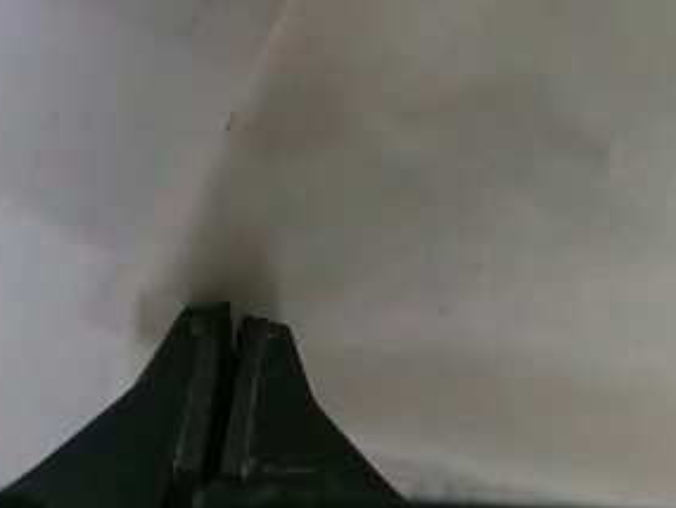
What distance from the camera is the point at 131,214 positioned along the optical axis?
138 mm

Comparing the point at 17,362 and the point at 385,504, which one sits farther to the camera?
the point at 17,362

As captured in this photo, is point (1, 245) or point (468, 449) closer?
point (1, 245)

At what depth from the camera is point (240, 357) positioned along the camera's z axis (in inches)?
4.84

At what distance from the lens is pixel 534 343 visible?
0.159 m

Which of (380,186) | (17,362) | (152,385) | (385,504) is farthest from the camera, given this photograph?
(17,362)

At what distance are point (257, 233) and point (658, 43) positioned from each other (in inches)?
2.42

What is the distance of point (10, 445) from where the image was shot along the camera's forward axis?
0.176 m

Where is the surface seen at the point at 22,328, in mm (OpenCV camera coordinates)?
(-53, 13, 154)

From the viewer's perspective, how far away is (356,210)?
13.9cm

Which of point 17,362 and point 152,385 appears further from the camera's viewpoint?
point 17,362

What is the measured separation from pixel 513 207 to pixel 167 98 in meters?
0.053

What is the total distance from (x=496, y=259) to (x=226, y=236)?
0.137ft

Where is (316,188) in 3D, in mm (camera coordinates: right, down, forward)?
(-3, -10, 136)

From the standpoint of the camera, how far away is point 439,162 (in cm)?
13.3

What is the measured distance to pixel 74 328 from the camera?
154 mm

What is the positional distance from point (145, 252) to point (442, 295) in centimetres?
4.8

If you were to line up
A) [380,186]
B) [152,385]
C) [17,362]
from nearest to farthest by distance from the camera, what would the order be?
[152,385], [380,186], [17,362]

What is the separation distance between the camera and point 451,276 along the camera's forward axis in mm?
148

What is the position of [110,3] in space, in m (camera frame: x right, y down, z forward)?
(-0.029, -0.032, 0.115)

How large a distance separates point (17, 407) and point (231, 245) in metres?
0.057

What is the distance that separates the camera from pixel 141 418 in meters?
0.098
